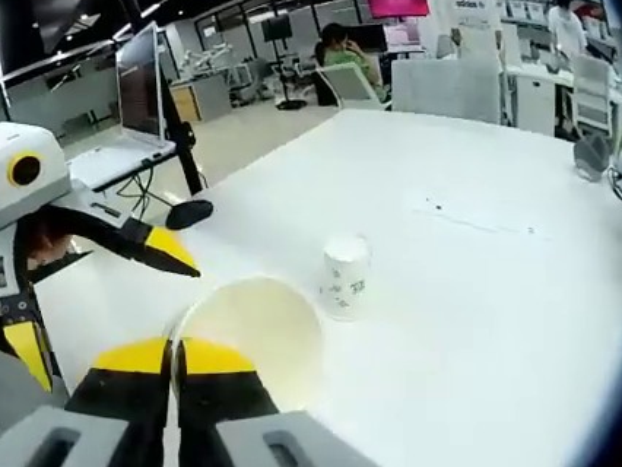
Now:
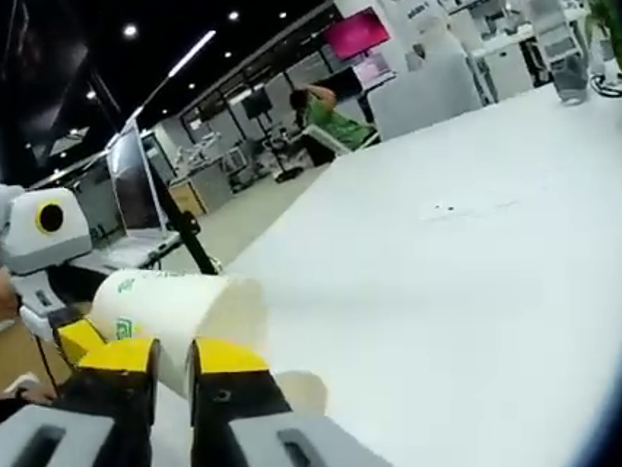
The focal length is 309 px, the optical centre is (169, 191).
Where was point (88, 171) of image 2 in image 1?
[91, 56]
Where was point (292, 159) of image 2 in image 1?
[298, 91]
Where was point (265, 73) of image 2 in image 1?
[292, 2]
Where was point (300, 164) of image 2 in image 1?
[304, 98]
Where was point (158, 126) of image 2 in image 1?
[171, 25]
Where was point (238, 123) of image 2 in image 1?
[253, 41]
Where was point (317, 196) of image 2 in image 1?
[315, 141]
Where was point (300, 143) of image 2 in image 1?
[309, 78]
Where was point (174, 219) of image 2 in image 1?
[172, 127]
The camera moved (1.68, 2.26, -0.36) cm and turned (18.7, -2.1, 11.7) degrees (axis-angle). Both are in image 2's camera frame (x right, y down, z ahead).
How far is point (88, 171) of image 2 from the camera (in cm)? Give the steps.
Same point in image 1: (91, 56)
Lens distortion: too large to triangulate
Estimated depth: about 549.3 cm
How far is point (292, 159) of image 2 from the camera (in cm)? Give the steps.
Same point in image 1: (298, 91)
Lens distortion: too large to triangulate
Estimated depth: about 456.1 cm
